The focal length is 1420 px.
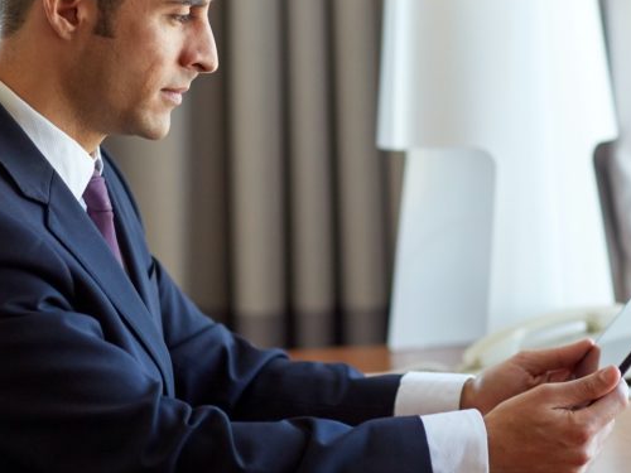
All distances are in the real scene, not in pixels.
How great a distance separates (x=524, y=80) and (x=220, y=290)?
3.68 feet

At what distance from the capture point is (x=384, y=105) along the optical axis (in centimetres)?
252

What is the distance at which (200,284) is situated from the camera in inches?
128

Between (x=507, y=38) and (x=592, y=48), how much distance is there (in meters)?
0.16

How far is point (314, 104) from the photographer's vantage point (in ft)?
10.3

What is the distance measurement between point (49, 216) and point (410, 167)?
113 cm

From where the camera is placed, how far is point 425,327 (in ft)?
8.48

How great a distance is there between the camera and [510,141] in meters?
2.37

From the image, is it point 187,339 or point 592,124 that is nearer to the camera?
point 187,339

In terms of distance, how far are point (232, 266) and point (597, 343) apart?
152 centimetres

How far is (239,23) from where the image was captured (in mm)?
3105

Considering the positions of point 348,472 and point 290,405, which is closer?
point 348,472

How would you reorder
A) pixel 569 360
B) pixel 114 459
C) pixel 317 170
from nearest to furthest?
pixel 114 459, pixel 569 360, pixel 317 170

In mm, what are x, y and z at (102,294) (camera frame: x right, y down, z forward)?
(-231, 63, 1543)

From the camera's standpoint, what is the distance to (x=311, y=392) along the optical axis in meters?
1.88

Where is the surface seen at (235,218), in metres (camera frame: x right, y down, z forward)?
(-0.18, -0.04, 3.15)

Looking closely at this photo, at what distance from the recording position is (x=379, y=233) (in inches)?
126

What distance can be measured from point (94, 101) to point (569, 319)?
0.89 metres

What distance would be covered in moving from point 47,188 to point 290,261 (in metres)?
1.72

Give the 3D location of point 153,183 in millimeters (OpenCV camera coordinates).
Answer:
(-354, -116, 3098)

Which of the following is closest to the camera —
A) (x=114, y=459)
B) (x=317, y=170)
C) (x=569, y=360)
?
(x=114, y=459)

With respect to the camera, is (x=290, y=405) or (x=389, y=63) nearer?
(x=290, y=405)

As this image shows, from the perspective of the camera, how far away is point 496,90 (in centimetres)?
237
